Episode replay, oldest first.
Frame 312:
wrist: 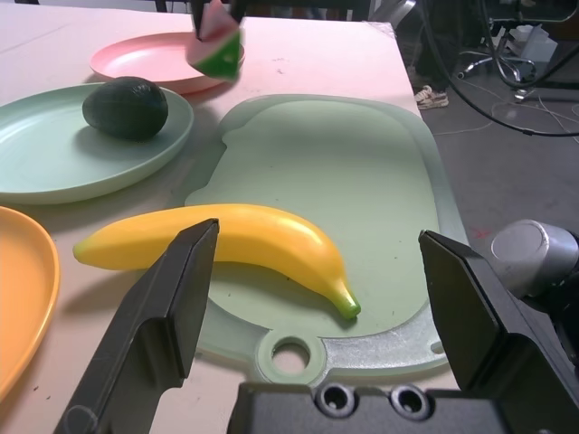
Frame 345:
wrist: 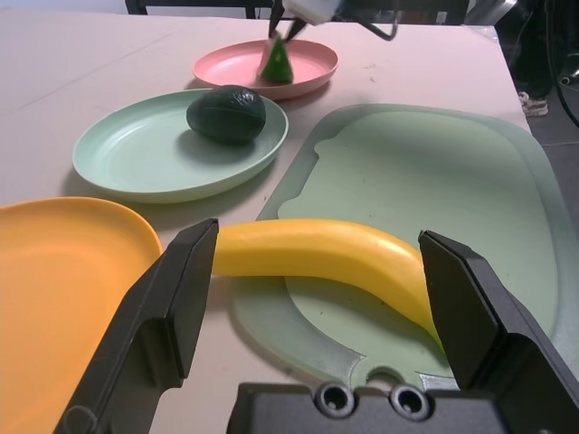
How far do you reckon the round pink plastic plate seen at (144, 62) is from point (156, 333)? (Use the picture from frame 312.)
0.490 m or so.

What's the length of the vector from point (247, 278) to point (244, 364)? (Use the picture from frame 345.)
0.053 m or so.

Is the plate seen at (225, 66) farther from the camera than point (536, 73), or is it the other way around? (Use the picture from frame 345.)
That's point (536, 73).

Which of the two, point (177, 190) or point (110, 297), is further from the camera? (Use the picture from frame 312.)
That's point (177, 190).

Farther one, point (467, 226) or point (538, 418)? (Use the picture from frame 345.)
Point (467, 226) is further.

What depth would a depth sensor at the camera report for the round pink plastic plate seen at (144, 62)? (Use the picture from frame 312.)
The round pink plastic plate seen at (144, 62) sits about 0.476 m away.

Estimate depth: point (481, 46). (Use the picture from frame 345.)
Close to 0.539 m.

